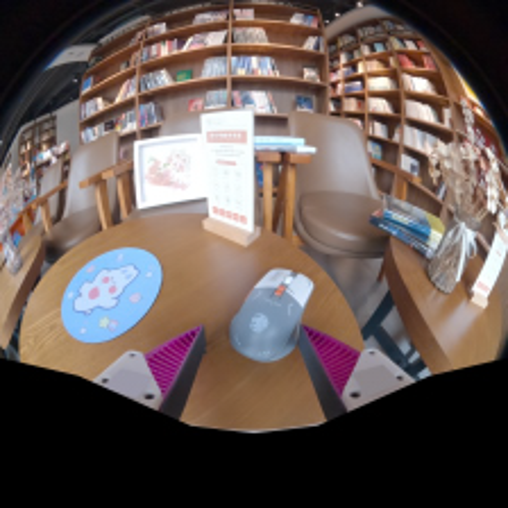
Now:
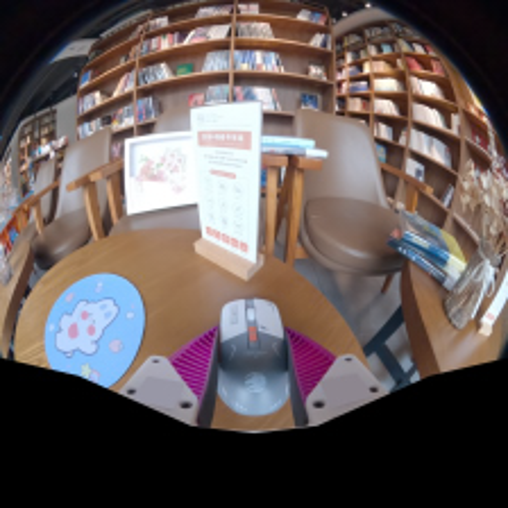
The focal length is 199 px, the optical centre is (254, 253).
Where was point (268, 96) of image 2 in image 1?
[264, 99]
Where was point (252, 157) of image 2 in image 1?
[248, 149]
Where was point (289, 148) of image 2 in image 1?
[281, 146]
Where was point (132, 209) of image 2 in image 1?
[141, 205]
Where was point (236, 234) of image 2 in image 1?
[237, 209]
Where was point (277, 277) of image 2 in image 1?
[271, 244]
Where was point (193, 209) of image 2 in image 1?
[198, 203]
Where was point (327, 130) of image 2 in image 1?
[319, 129]
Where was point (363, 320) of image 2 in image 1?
[361, 307]
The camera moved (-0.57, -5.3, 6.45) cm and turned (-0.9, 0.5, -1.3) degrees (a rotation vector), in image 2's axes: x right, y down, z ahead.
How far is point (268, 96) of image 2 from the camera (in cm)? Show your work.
Match in image 1: (264, 99)
Lens distortion: too large to triangulate
Estimated depth ≈ 122.1 cm
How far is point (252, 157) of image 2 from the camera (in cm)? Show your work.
Match in image 1: (248, 149)
Lens distortion: too large to triangulate
Estimated depth ≈ 18.3 cm
